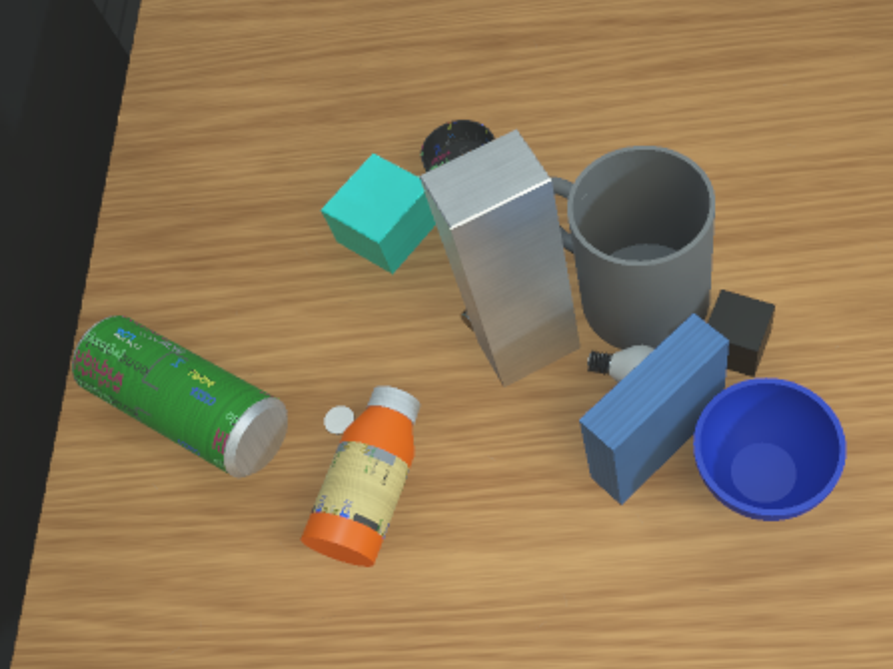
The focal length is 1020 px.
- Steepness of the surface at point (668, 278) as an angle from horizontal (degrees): 90
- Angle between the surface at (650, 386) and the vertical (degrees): 90
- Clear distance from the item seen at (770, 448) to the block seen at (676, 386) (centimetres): 0.5
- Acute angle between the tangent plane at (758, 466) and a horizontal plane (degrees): 0
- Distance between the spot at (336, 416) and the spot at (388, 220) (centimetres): 13.1
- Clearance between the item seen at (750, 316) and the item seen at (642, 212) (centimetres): 0.8
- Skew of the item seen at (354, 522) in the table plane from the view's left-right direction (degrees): 71
